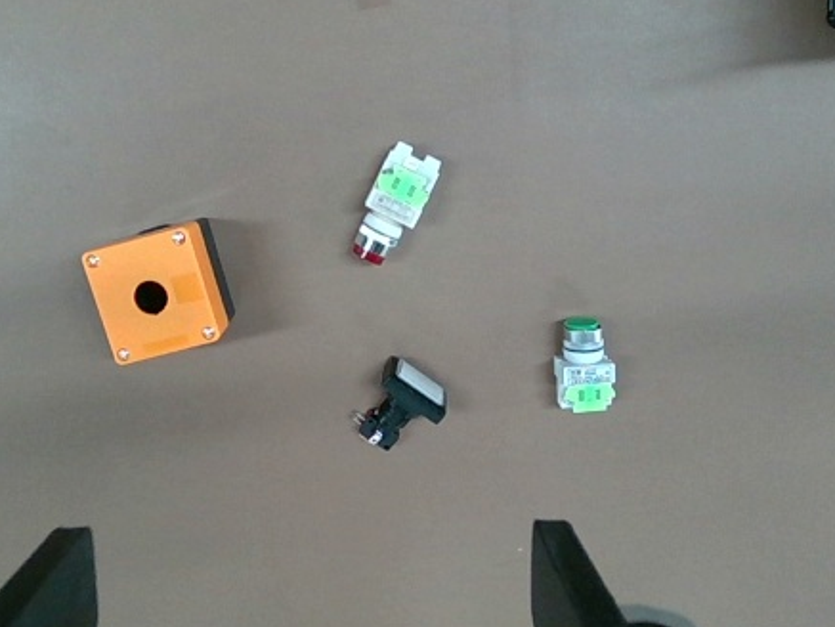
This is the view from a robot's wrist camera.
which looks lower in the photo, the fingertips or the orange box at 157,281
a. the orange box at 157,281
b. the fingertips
b
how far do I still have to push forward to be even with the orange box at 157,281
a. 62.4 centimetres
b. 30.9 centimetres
b
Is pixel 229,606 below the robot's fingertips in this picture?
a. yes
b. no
a
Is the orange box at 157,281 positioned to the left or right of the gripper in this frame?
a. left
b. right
a
